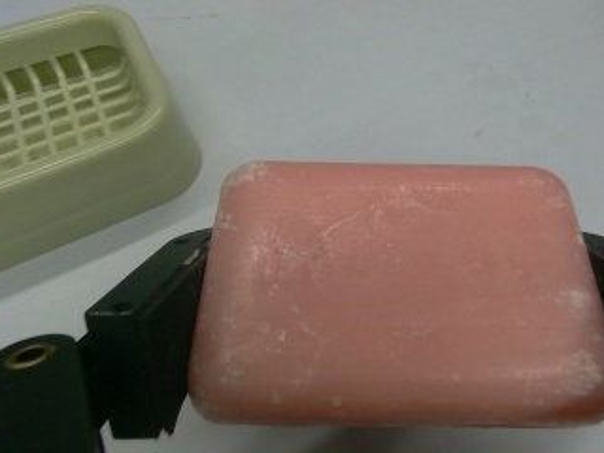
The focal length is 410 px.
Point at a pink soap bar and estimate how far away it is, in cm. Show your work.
Pixel: (401, 308)
Edge pixels: (203, 292), (598, 296)
Size in the image = √((598 − 203)² + (296 − 292)²) = 395 px
Real size ≈ 6.5 cm
Distance = focal length × real size / size in the image = 410 × 6.5 / 395 = 6.7 cm
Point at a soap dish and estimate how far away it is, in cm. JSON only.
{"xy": [74, 150], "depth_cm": 13.1}
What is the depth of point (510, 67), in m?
0.199
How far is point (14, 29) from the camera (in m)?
0.160
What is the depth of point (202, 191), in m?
0.162
